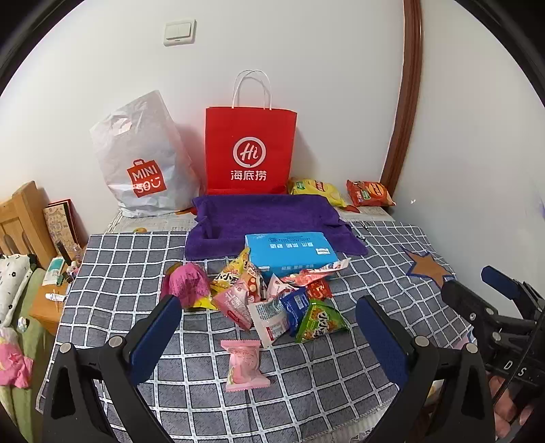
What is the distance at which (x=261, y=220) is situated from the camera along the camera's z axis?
525 mm

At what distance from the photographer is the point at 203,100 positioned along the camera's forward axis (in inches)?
18.91

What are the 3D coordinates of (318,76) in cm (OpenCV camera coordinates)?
(15.4, -49.9, 49.7)

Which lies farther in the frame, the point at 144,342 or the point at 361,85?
the point at 361,85

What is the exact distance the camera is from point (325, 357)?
0.824 feet

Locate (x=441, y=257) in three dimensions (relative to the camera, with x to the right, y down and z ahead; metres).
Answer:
(0.538, 0.065, 0.489)

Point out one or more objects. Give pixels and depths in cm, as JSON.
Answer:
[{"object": "lone pink packet", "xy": [245, 365], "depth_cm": 21.9}, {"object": "blue box", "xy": [290, 252], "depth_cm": 35.3}]

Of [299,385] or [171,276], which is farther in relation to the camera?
[171,276]

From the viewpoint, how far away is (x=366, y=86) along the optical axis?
531mm

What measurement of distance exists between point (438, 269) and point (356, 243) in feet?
0.853

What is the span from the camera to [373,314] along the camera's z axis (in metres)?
0.086

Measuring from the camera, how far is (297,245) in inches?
14.48

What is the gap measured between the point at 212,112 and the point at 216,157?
12.1cm

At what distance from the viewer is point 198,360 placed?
0.234 meters

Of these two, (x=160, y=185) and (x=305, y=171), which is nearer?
(x=160, y=185)

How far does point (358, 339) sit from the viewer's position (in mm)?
278

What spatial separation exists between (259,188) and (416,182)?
0.594 metres

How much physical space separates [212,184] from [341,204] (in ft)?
1.302
